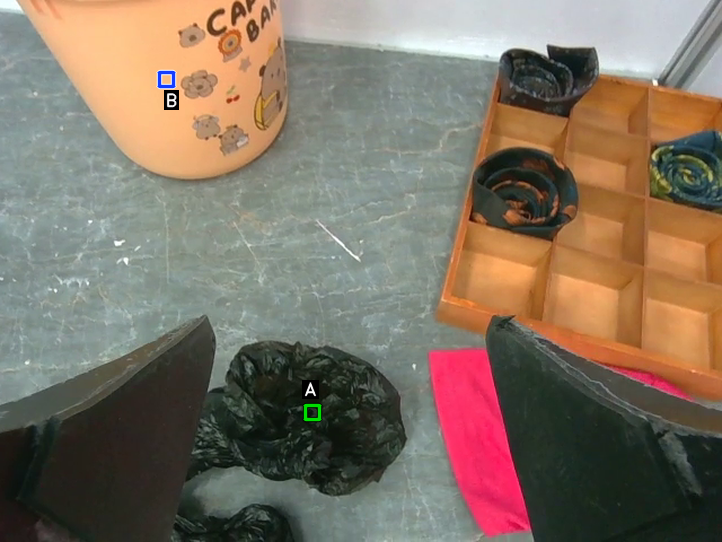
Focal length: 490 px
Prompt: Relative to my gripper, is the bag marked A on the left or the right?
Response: left

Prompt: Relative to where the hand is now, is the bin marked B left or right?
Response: left

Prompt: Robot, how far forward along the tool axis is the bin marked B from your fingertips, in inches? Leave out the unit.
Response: 12.0

